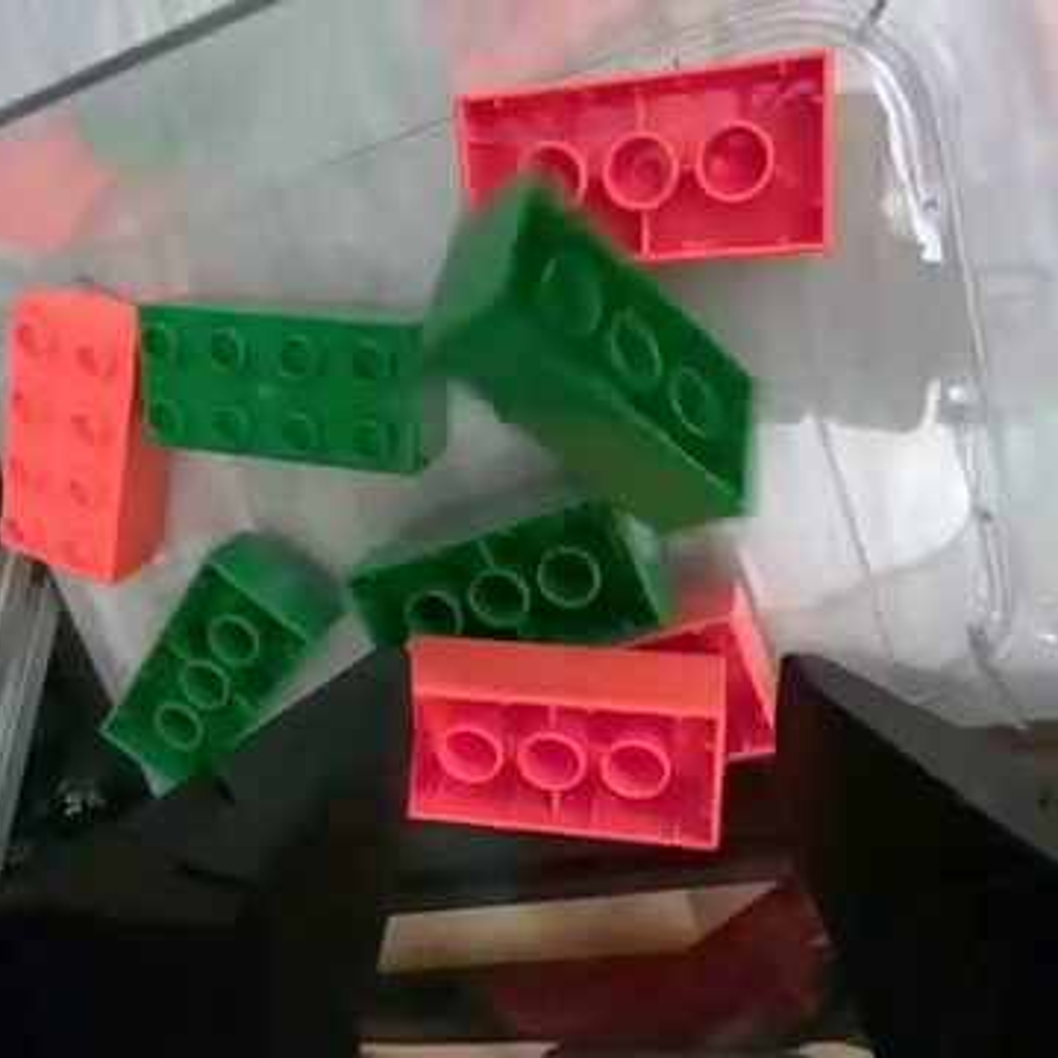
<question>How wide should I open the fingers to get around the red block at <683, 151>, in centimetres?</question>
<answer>3.1 centimetres</answer>
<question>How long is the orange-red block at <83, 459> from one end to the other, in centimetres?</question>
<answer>6.7 centimetres</answer>
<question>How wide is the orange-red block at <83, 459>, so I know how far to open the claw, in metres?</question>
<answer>0.034 metres</answer>
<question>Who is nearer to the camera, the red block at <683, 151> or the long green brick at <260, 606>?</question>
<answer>the red block</answer>
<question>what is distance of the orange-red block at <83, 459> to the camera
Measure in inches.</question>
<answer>8.7 inches</answer>
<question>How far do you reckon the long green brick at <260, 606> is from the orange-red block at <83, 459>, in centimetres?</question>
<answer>5.3 centimetres</answer>
